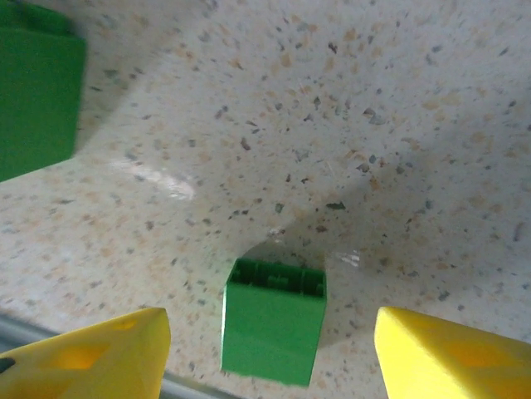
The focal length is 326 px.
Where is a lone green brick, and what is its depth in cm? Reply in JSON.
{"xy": [274, 332], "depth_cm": 10.4}
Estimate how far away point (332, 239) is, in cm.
10.6
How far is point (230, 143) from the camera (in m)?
0.099
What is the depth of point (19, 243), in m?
0.127
